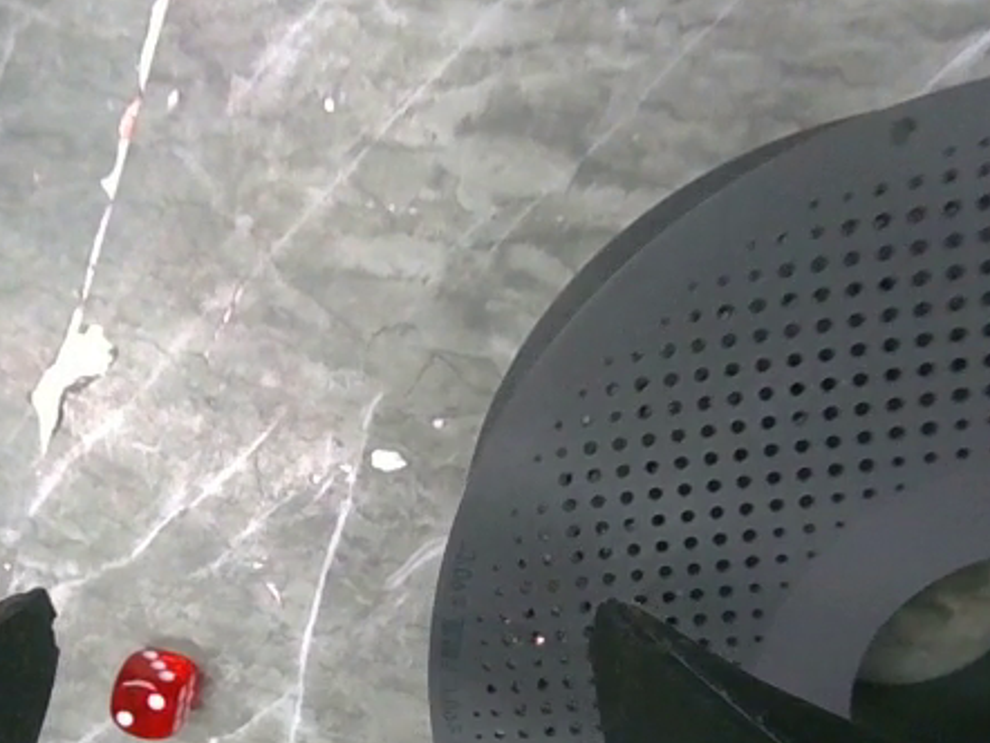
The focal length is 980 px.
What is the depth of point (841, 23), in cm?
19.2
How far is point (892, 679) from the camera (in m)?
0.221
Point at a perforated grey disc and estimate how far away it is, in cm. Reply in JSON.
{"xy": [921, 365], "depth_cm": 14.8}
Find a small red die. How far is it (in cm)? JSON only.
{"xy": [157, 683], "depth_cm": 24.8}
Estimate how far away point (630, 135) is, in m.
0.205
